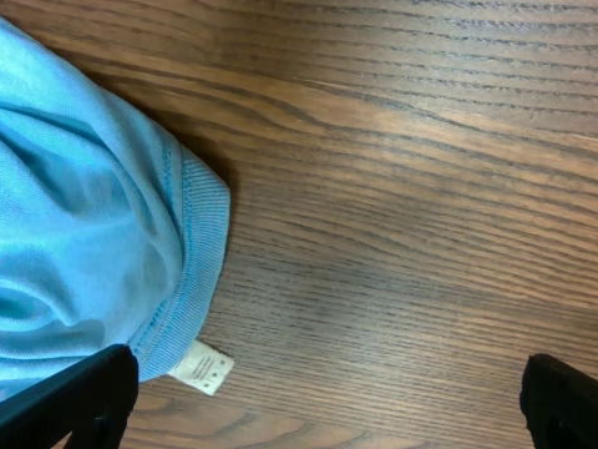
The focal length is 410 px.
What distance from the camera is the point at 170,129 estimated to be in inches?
6.53

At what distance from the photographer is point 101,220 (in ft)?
0.569

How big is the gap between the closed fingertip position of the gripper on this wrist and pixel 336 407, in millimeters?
125

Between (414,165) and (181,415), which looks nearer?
(414,165)

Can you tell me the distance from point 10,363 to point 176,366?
0.245 ft

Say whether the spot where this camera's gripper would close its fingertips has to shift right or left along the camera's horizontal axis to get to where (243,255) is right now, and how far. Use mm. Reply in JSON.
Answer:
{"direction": "left", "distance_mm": 31}

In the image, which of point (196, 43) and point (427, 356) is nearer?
point (196, 43)

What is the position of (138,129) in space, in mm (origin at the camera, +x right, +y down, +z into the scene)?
(-58, -35, 153)

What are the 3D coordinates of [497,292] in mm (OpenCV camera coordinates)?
(89, 31, 174)

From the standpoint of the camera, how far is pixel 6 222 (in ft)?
0.539

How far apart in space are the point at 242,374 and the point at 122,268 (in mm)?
76

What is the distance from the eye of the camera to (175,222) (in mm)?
165

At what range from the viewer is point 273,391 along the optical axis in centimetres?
20.5

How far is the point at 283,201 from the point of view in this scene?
17.1 cm

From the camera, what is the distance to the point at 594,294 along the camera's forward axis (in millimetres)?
170

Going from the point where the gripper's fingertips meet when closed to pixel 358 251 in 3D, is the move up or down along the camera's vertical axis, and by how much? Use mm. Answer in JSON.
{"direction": "up", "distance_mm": 22}

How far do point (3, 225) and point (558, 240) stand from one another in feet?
0.738

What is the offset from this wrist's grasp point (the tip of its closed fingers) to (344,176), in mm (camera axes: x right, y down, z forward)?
(12, -54, 69)

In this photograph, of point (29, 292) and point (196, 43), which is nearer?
point (196, 43)

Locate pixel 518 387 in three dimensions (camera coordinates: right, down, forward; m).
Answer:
(0.109, 0.080, 0.190)

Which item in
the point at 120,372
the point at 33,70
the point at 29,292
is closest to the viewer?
the point at 120,372

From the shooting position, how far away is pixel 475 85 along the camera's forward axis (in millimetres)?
147

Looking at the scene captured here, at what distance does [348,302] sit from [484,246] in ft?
0.212

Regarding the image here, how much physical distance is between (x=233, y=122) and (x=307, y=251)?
0.061 meters

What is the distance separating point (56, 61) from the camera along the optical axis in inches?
5.84

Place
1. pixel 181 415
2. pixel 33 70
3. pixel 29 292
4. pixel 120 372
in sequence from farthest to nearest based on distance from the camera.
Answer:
pixel 181 415 → pixel 29 292 → pixel 33 70 → pixel 120 372

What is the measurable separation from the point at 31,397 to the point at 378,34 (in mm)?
144
